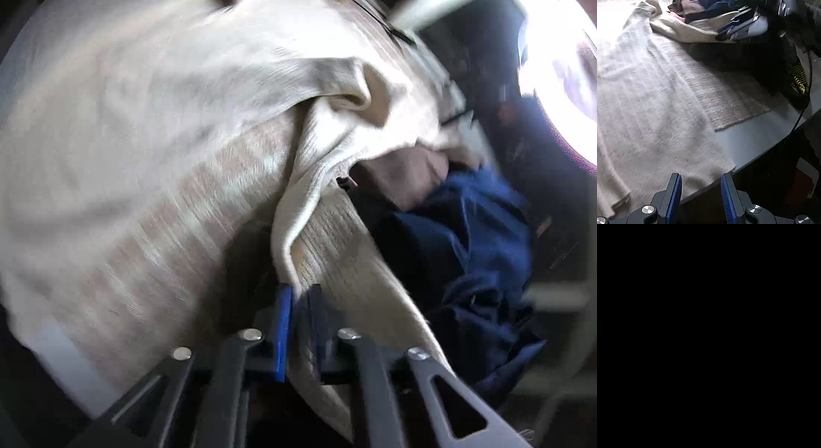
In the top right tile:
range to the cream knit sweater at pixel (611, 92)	7.9 inches
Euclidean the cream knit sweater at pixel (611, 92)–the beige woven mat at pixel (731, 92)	8.1 inches
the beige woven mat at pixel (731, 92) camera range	12.0 inches
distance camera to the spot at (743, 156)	9.4 inches
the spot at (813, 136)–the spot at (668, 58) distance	35.4 inches
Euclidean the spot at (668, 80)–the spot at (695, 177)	6.1 inches
